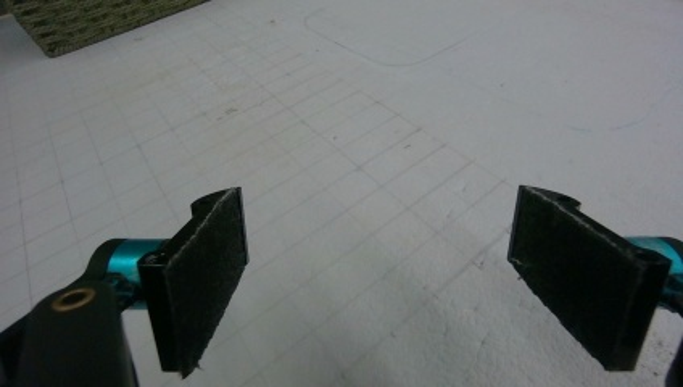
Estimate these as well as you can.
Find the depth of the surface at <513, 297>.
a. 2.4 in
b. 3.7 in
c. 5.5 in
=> c.
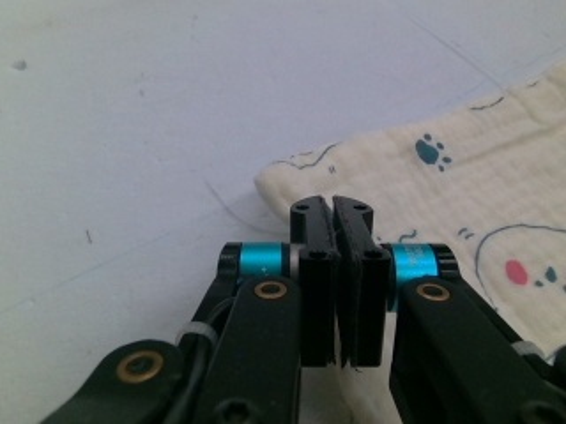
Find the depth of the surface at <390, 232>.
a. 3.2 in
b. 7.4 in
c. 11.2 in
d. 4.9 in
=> d.
